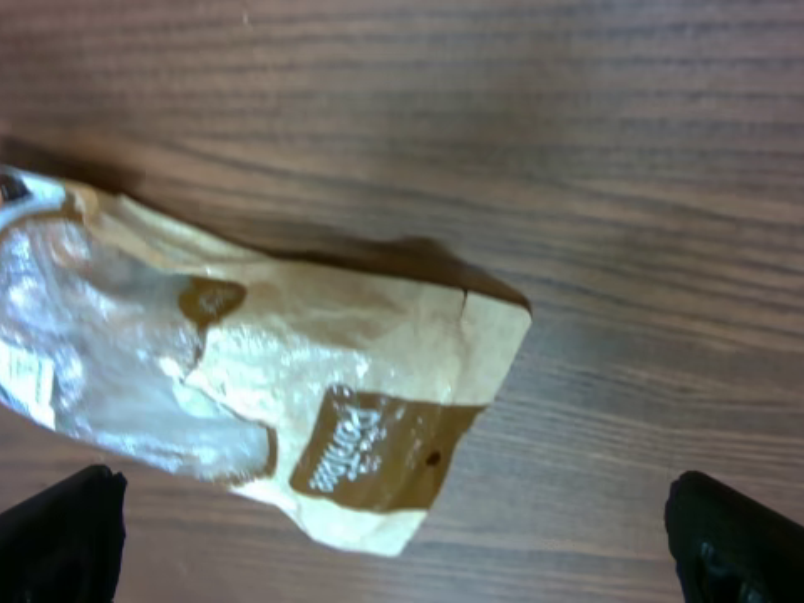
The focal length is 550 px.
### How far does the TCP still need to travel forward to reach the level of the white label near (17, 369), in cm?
Roughly 10.5 centimetres ahead of the tips.

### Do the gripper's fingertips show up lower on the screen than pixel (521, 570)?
No.

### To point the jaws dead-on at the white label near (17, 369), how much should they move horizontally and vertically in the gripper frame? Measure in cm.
Move 15.2 centimetres left and 4.0 centimetres down.

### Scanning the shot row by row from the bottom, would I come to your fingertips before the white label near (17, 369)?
Yes.

